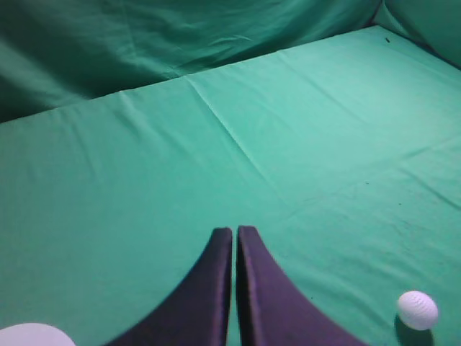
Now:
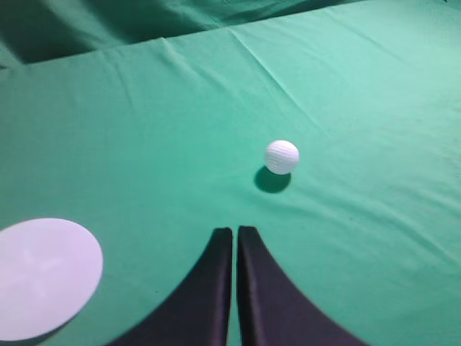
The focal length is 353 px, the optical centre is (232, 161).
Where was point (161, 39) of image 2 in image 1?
[120, 92]
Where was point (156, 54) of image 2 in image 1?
[115, 111]
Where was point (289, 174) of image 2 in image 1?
hidden
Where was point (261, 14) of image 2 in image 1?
[216, 59]
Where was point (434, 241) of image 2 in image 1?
[384, 317]
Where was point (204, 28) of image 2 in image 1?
[163, 77]
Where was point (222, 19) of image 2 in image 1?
[180, 66]
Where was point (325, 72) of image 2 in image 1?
[283, 129]
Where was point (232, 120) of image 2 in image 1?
[195, 189]
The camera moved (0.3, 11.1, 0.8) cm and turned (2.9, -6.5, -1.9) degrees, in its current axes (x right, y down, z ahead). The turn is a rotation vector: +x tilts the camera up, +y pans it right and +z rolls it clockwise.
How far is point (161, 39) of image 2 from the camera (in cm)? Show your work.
Same point in image 1: (120, 92)
Lens distortion: small
Corrected for the turn = (120, 92) rotated by (-2.9, 6.5, 1.9) degrees = (165, 109)
Parallax in y = 109 - 39 = 70 px
Pixels from centre = 109 - 161 = -52 px
Depth = (focal length * move down - pixels from centre * move ahead) / parallax = (353 * 11.1 - (-52) * 0.8) / 70 = (3918.3 - (-41.6)) / 70 = 3959.9 / 70 = 56.6 cm
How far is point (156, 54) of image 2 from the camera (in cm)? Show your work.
Same point in image 1: (115, 111)
Lens distortion: small
Corrected for the turn = (115, 111) rotated by (-2.9, 6.5, 1.9) degrees = (160, 127)
Parallax in y = 127 - 54 = 73 px
Pixels from centre = 127 - 161 = -34 px
Depth = (focal length * move down - pixels from centre * move ahead) / parallax = (353 * 11.1 - (-34) * 0.8) / 73 = (3918.3 - (-27.2)) / 73 = 3945.5 / 73 = 54.0 cm
